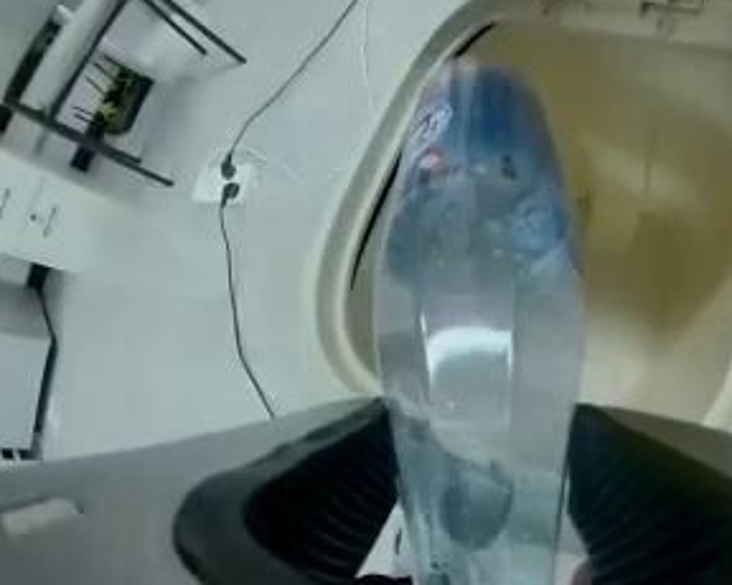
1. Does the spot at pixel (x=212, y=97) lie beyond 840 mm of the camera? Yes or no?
Yes.
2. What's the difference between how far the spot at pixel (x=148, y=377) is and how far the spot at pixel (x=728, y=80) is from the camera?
Approximately 910 mm.
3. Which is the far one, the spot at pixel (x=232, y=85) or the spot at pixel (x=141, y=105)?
The spot at pixel (x=141, y=105).
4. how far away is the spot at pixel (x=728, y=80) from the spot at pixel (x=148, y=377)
Approximately 1227 mm.
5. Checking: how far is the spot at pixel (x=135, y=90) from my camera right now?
Approximately 1471 mm.
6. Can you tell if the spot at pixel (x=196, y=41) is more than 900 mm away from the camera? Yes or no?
Yes.
